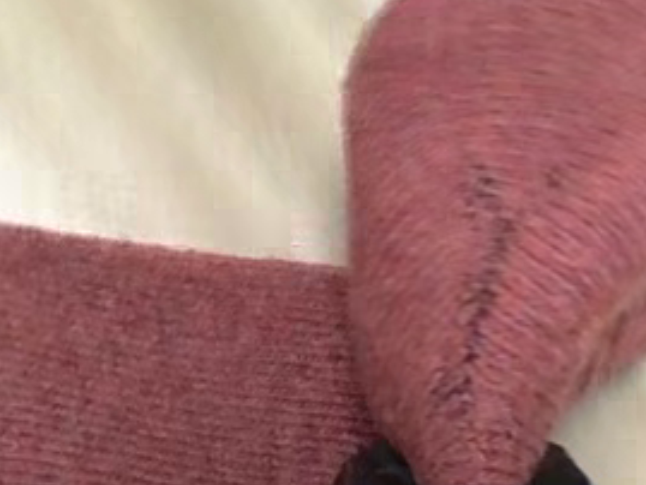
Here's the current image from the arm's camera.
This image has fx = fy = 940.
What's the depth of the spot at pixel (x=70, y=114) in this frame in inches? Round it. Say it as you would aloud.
five inches
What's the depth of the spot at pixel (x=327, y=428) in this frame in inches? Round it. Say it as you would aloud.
four inches
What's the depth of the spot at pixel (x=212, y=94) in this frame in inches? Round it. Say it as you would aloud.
five inches
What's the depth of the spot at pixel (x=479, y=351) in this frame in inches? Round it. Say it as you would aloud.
three inches
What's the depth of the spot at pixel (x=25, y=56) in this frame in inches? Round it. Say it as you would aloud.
five inches
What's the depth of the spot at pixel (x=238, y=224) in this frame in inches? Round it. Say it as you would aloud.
five inches
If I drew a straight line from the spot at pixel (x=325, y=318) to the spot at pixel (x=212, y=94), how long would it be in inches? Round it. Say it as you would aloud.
two inches
